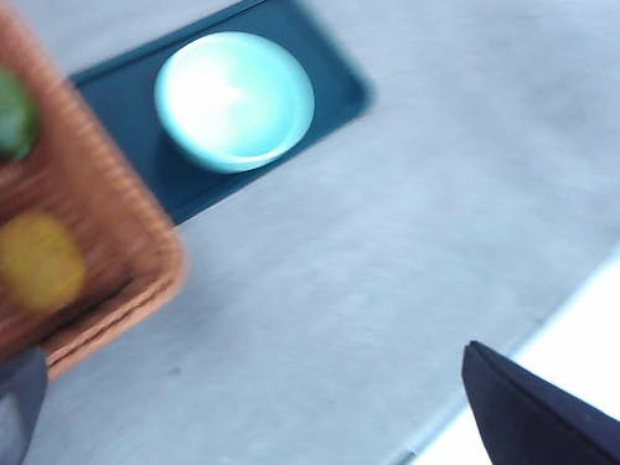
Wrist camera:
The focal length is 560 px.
| the mint-green bowl_width | 12.1 cm |
| the dark flat plate located at (336,76) to the mint-green bowl located at (232,99) straight line | 11.7 cm |
| camera-to-dark flat plate distance | 55.7 cm |
